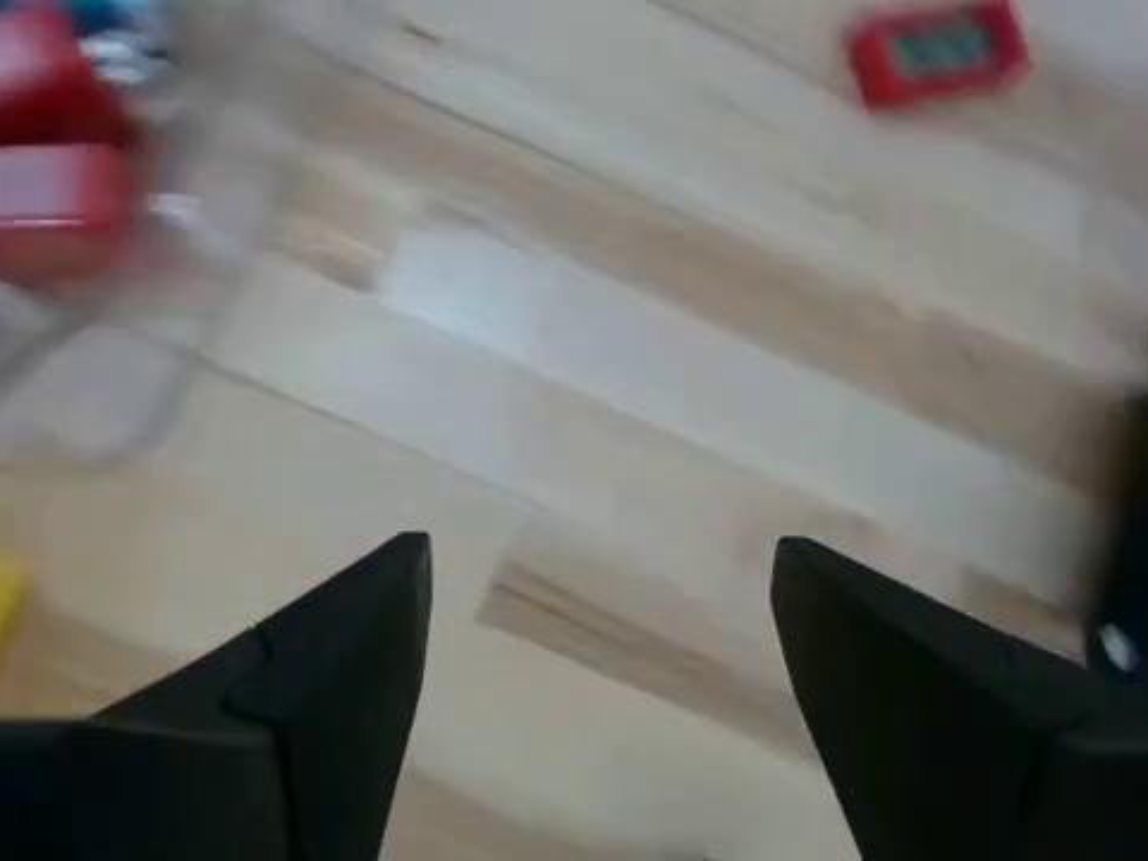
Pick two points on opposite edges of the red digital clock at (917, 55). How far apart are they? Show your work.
True span ≈ 6.6 cm
Edges: (851, 69), (1022, 34)
Apparent span = √((1022 - 851)² + (69 - 34)²) = 175 px
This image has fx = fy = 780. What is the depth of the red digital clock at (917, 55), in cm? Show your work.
Distance from the camera = focal length × true span / apparent span = 780 × 6.6 / 175 = 29.4 cm
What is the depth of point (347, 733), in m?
0.072
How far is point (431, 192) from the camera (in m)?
0.288
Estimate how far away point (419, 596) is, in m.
0.096
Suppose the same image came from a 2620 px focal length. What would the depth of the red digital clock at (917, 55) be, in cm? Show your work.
Distance from the camera = focal length × true span / apparent span = 2620 × 6.6 / 175 = 98.8 cm
